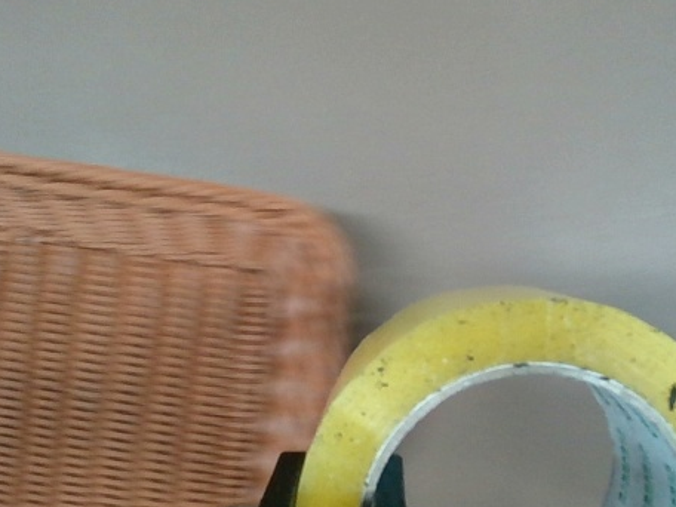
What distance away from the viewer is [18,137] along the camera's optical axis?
1.033 ft

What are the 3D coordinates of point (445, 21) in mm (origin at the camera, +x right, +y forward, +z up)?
(56, 304, 121)

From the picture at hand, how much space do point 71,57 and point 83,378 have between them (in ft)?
0.555

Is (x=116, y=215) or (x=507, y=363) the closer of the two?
(x=507, y=363)

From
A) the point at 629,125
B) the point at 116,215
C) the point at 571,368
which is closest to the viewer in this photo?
the point at 571,368

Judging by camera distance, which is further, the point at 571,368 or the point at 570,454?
the point at 570,454

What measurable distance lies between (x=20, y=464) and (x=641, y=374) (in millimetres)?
319

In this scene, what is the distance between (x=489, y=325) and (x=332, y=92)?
207 mm

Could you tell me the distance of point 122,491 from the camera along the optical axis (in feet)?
1.019

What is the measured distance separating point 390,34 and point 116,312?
0.205 metres

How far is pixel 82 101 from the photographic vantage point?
313 millimetres

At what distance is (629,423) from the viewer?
148 millimetres

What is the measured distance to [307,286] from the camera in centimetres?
27.5

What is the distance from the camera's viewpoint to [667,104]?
0.976ft

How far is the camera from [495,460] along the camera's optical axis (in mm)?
301

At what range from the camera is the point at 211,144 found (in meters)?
0.309

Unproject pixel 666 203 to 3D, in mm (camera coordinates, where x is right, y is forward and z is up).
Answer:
(176, 297, 27)

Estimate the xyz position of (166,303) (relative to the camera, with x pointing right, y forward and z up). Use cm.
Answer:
(-9.0, 30.9, -2.7)

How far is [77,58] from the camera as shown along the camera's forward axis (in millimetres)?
314

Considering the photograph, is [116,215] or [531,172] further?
[531,172]

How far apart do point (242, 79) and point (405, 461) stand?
22.1 cm

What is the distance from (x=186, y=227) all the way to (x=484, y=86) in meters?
0.168

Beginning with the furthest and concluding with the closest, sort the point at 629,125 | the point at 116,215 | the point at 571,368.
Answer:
the point at 629,125
the point at 116,215
the point at 571,368
